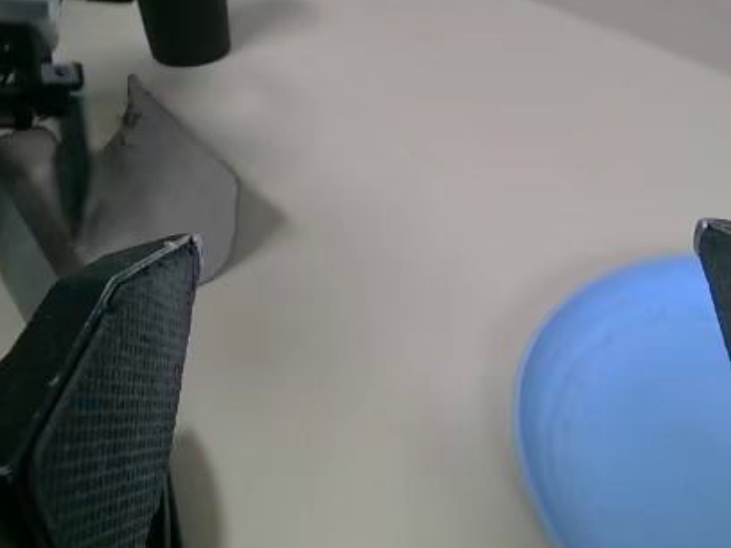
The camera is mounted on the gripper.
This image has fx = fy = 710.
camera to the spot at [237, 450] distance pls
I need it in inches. Around 10.3 in
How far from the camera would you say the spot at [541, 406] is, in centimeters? Around 25.8 cm
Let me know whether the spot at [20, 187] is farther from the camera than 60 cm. Nope
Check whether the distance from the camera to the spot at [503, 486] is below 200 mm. Nope
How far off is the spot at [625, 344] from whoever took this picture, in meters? Around 0.281 m
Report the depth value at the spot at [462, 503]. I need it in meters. Around 0.240 m
